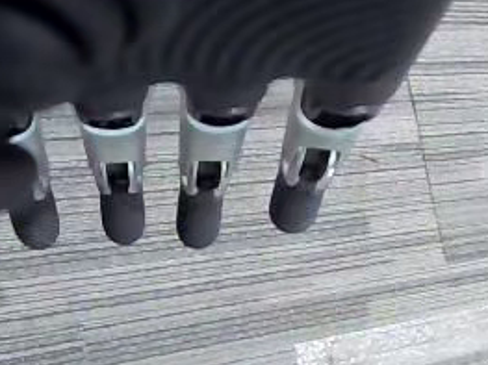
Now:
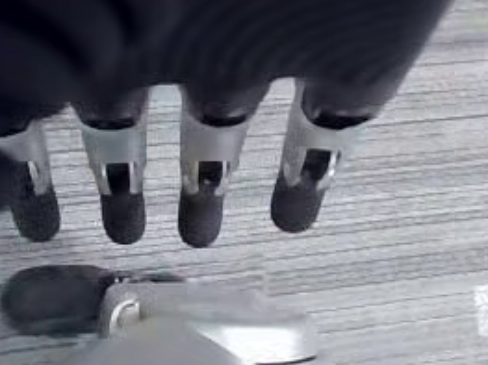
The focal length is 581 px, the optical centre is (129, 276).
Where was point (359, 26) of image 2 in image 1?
on the gripper
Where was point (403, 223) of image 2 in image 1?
[224, 285]
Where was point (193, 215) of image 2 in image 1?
on the gripper
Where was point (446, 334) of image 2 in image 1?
out of view
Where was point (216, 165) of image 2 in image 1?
on the gripper
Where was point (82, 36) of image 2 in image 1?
on the gripper
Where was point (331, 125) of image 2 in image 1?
on the gripper
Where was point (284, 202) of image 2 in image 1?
on the gripper
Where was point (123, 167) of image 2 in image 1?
on the gripper
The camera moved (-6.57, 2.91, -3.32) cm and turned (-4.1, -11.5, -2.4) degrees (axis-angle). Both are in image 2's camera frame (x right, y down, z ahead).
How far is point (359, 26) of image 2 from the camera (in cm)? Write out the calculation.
Same point in image 1: it moves with the camera, so can't triangulate
Depth by eye ≈ 7.9 cm
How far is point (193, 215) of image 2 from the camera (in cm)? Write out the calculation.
Same point in image 1: it moves with the camera, so can't triangulate
Depth by eye ≈ 18.7 cm
